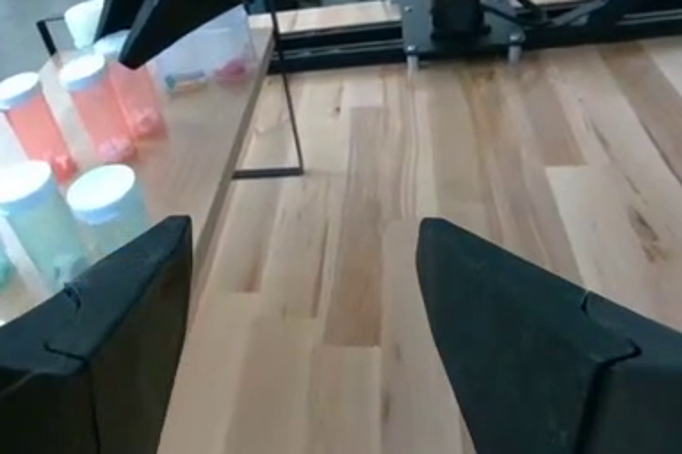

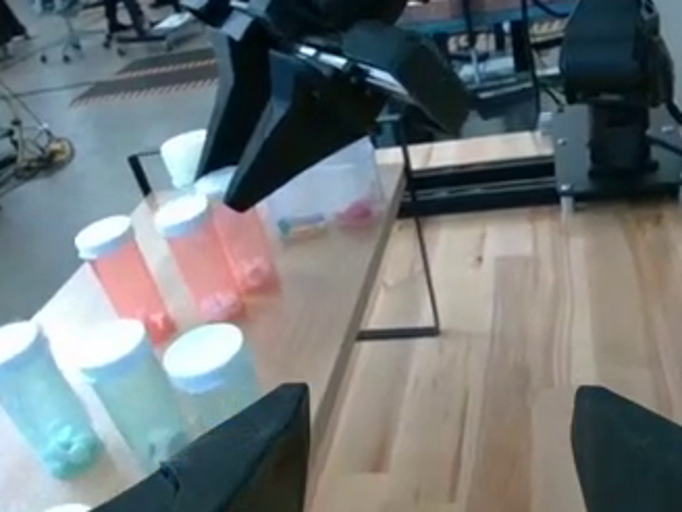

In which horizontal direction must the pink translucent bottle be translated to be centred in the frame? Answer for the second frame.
right
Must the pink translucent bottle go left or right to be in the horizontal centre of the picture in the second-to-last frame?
right
